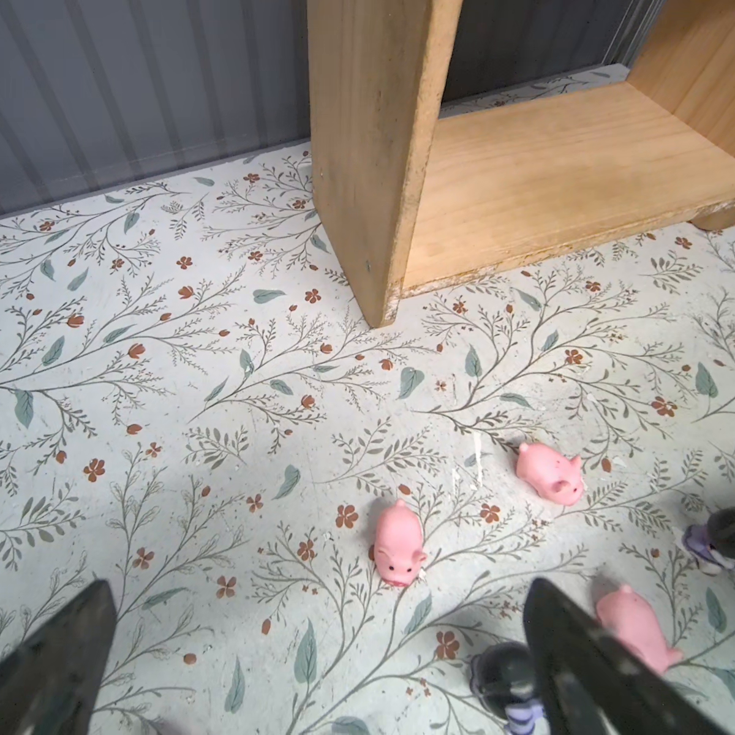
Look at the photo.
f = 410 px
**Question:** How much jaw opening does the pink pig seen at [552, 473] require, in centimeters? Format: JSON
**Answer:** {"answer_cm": 3.2}

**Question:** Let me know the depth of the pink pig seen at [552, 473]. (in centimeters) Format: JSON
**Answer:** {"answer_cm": 29.1}

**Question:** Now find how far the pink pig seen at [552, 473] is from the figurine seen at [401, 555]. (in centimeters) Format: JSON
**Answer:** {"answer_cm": 12.2}

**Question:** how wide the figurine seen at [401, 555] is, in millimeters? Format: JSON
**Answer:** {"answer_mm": 33}

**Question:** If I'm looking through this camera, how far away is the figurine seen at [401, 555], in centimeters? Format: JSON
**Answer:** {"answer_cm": 26.5}

